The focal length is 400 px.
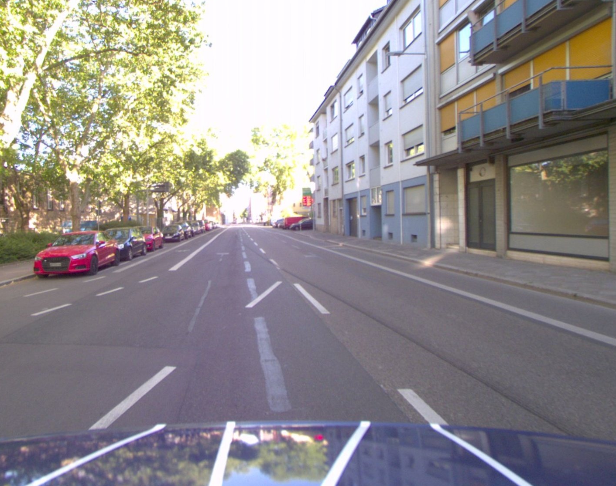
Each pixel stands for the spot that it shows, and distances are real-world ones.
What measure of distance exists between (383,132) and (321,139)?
18.0 metres

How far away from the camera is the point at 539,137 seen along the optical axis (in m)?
11.8

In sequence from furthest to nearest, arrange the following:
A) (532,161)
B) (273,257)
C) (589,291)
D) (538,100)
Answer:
(273,257)
(532,161)
(538,100)
(589,291)

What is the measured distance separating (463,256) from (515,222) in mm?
2365

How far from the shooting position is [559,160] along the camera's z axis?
12.2 m

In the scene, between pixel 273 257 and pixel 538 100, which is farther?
pixel 273 257

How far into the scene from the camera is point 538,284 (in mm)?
10477

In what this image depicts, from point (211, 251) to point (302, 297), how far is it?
1275 centimetres

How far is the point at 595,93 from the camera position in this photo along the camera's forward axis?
33.8ft

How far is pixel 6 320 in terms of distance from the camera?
6428 millimetres

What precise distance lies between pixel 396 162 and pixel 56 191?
45206 millimetres

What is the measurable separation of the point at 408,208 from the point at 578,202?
308 inches

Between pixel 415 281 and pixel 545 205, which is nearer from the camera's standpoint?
pixel 415 281

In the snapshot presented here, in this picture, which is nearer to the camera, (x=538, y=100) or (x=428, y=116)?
(x=538, y=100)

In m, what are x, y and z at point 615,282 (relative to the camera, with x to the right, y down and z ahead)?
(6.60, 0.84, 10.40)

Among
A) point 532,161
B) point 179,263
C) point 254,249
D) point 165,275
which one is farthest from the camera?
point 254,249

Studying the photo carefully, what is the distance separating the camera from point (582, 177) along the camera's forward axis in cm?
1463

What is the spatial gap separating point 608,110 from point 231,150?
45163mm

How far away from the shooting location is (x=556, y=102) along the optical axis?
33.5 ft

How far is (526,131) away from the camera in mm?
11010

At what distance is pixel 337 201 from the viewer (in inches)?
1416

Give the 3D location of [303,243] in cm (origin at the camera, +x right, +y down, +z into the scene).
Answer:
(-60, -3, 2780)

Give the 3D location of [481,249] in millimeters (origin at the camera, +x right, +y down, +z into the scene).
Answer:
(5961, 199, 15849)
